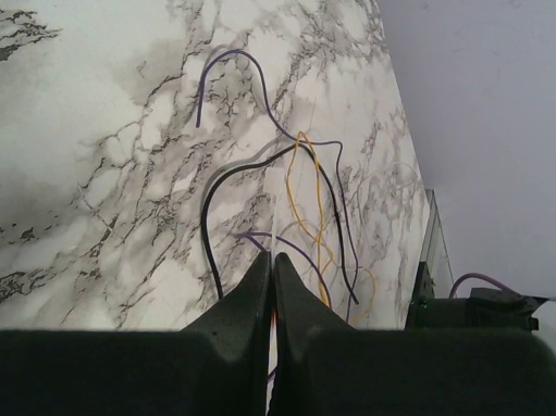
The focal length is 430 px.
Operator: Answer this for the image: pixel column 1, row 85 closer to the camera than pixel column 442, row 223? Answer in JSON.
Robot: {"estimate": true}
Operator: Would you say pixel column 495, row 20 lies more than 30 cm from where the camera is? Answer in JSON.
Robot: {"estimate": true}
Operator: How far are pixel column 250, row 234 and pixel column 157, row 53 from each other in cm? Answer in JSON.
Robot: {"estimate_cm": 11.1}
